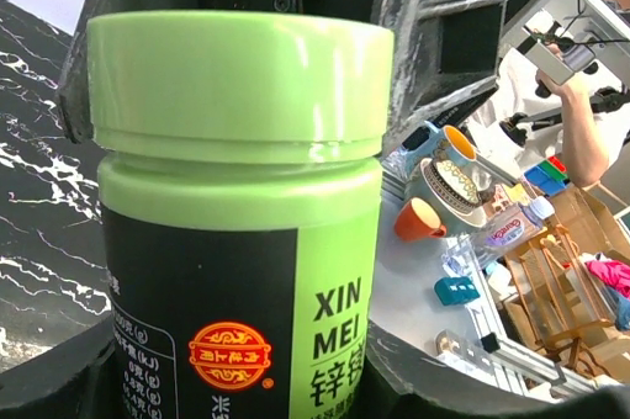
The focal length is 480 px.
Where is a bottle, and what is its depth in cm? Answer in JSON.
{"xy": [220, 346], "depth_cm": 7.5}
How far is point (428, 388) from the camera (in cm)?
7.6
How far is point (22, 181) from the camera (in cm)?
45.1
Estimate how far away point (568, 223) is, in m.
3.13
